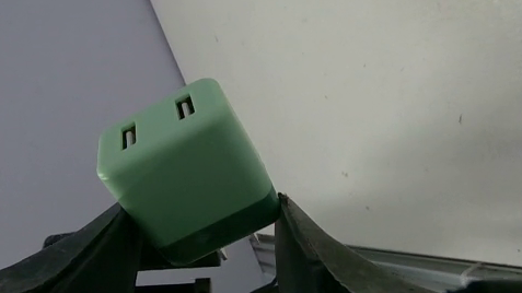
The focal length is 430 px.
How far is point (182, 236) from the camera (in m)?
0.127
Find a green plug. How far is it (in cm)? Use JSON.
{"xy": [182, 165], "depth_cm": 11.3}
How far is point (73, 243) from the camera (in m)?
0.101
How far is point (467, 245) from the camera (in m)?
0.329
